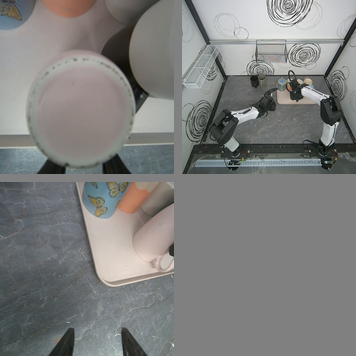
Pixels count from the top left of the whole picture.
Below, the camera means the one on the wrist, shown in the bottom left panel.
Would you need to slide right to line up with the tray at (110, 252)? yes
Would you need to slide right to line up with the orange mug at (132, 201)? yes
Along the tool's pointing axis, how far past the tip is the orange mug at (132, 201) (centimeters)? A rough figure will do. 23 cm
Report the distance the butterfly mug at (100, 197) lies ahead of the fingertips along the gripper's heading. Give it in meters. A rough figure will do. 0.17 m
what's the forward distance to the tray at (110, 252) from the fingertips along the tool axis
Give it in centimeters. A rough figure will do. 15 cm
